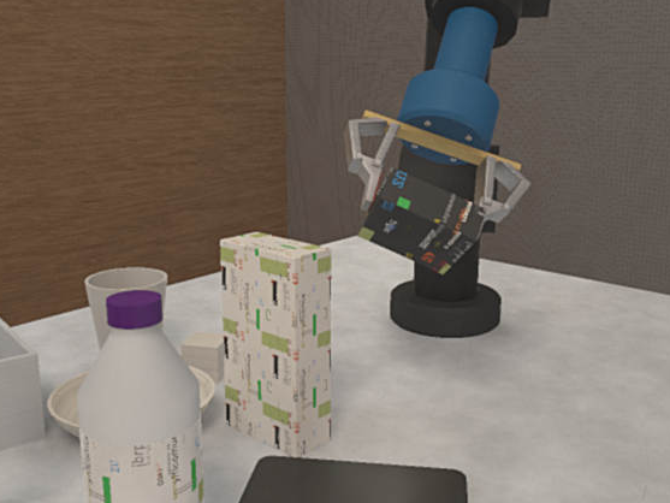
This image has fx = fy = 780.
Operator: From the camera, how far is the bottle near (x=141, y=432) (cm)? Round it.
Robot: 41 cm
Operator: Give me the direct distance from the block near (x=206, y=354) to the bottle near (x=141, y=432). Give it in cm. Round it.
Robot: 33 cm
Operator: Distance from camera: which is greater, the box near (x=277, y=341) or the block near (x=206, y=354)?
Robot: The block
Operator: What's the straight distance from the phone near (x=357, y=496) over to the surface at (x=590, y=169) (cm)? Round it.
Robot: 248 cm
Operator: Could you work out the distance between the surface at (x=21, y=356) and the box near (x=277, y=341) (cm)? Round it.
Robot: 21 cm
